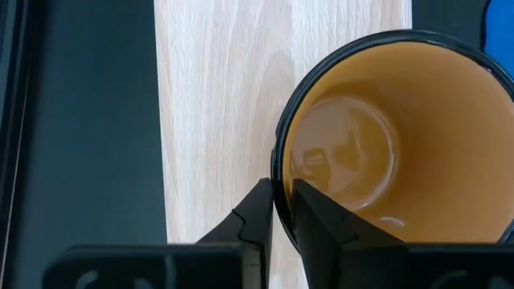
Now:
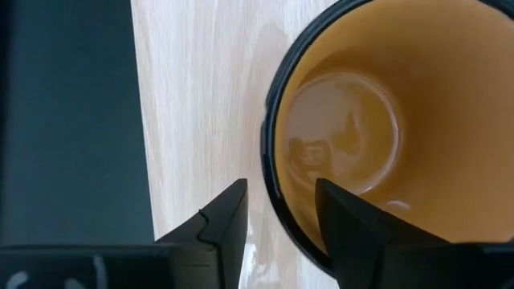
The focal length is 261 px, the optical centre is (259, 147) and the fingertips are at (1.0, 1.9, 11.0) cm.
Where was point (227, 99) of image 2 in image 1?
[238, 119]
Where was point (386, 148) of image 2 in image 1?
[383, 168]
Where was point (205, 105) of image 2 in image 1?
[218, 124]
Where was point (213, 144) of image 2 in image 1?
[224, 158]
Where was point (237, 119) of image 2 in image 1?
[246, 137]
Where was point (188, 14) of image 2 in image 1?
[205, 43]
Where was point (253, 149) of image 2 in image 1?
[260, 164]
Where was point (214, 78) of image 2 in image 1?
[227, 99]
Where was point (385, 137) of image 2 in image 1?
[382, 158]
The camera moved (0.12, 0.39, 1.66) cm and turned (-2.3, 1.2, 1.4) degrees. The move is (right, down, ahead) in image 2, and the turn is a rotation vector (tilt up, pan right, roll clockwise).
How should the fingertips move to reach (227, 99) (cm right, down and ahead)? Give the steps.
In image 1: (238, 119)
Lens distortion: small
With the camera's turn undone = (238, 119) rotated by (2.3, -1.2, -1.4) degrees = (232, 109)
Shift in y = 109 - 99 = 10 px
Pixels from centre = 109 - 147 = -38 px
Depth = (focal length * move down - pixels from centre * move ahead) / shift = (261 * 0.39 - (-38) * 1.66) / 10 = (101.79 - (-63.08)) / 10 = 164.87 / 10 = 16.5 cm
Right of the camera = (x - centre x) * depth / focal length = (227 - 259) * 16.5 / 261 = -2.0 cm
Down from the camera = (y - centre y) * depth / focal length = (99 - 147) * 16.5 / 261 = -3.0 cm
From the fingertips = (right, down, depth) - fingertips = (-2.0, -3.0, 16.5) - (1.0, 1.9, 11.0) = (-3.0, -4.9, 5.5) cm
Between the fingers? no
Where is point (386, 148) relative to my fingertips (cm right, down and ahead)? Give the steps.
In image 1: (383, 168)
Lens distortion: small
With the camera's turn undone = (383, 168) rotated by (2.3, -1.2, -1.4) degrees = (376, 154)
Shift in x = 376 - 386 = -10 px
Pixels from centre = 376 - 259 = 117 px
Depth = (focal length * move right - pixels from centre * move ahead) / shift = (261 * 0.12 - 117 * 1.66) / (-10) = (31.32 - 194.22) / (-10) = -162.9 / (-10) = 16.3 cm
Right of the camera = (x - centre x) * depth / focal length = (386 - 259) * 16.3 / 261 = 7.9 cm
Down from the camera = (y - centre y) * depth / focal length = (148 - 147) * 16.3 / 261 = 0.1 cm
From the fingertips = (right, down, depth) - fingertips = (7.9, 0.1, 16.3) - (1.0, 1.9, 11.0) = (6.9, -1.8, 5.3) cm
Between the fingers? no
